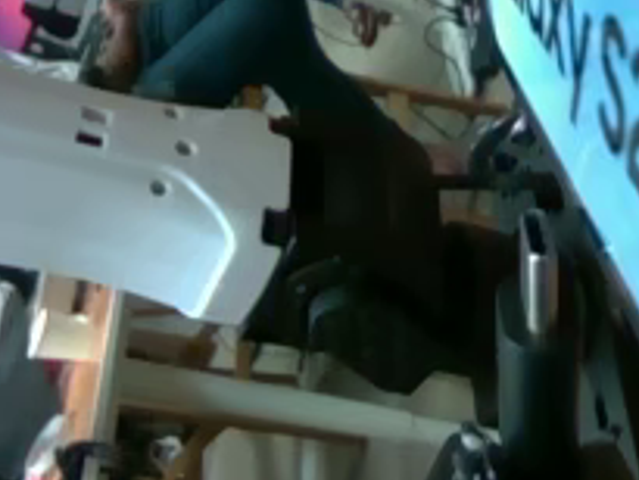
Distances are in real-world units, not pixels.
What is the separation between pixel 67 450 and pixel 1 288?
1.780ft

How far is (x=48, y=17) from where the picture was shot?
2822 mm

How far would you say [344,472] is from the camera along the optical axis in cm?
259.9

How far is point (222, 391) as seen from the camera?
2241 mm

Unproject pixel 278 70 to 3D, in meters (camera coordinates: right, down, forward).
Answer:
(-0.072, -0.331, 2.011)

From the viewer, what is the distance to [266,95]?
203.3cm

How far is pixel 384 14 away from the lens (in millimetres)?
3437

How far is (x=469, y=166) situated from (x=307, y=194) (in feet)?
0.520

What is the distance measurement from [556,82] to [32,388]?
5.739ft

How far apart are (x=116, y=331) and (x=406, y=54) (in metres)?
1.906

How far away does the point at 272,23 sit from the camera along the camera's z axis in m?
1.988

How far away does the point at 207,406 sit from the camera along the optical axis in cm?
224.6

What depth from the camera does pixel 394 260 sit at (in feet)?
1.221

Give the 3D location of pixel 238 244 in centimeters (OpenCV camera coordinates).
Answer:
(-2.5, 0.1, 35.8)

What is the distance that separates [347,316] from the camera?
37.3 centimetres

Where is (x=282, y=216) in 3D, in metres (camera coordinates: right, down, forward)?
(-0.011, -0.009, 0.362)
